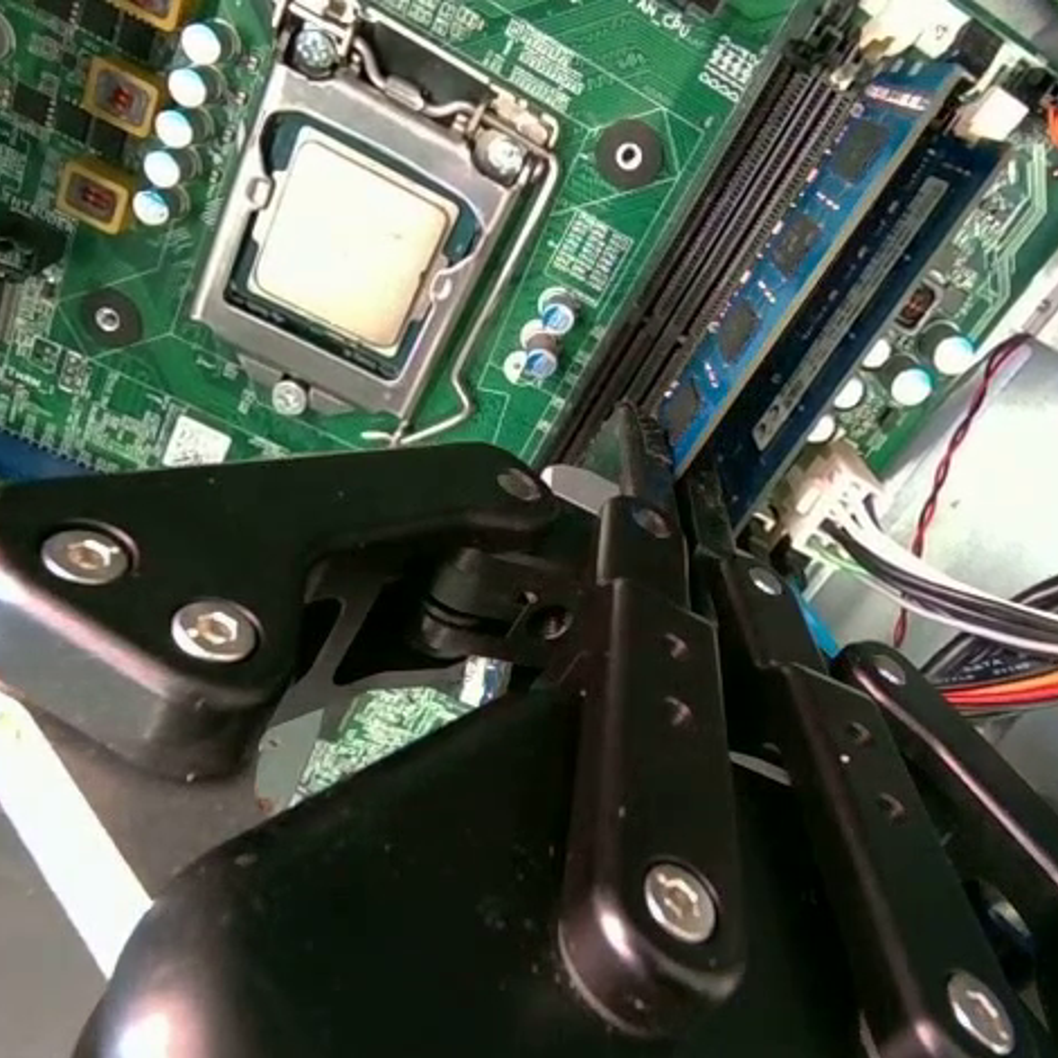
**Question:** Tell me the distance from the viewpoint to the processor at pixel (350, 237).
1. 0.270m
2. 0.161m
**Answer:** 2

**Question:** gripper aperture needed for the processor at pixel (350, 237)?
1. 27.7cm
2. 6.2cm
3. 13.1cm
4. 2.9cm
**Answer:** 4

